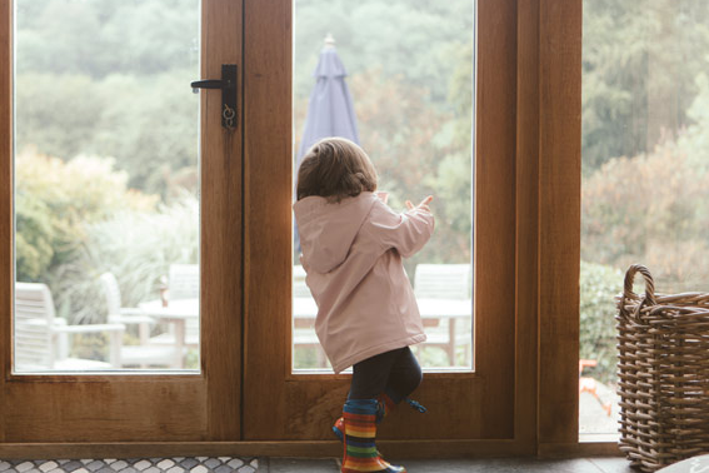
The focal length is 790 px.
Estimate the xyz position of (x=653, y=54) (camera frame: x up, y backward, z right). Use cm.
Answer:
(57, -252, 94)

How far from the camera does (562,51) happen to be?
7.95ft

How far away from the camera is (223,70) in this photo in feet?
7.86

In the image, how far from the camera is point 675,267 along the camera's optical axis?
2.55m

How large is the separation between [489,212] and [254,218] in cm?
73

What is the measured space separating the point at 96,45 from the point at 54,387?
3.44ft

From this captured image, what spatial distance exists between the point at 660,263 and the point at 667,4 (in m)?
0.82

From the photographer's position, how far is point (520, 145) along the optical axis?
2.45 m

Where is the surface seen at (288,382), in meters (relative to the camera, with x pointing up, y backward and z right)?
(-0.45, -2.44, -0.21)

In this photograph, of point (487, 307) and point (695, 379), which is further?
point (487, 307)

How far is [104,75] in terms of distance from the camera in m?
2.41

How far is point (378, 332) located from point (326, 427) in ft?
1.40

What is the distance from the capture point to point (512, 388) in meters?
2.49

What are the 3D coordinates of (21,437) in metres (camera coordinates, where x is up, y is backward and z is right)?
(-0.61, -2.38, -1.01)

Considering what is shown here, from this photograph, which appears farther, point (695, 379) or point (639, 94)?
point (639, 94)

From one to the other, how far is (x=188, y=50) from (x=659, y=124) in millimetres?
1500

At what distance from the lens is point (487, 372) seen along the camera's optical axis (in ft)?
8.17

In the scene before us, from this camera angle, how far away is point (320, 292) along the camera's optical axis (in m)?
2.27

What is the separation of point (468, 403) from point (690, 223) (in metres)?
0.92

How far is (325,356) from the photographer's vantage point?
8.13 ft
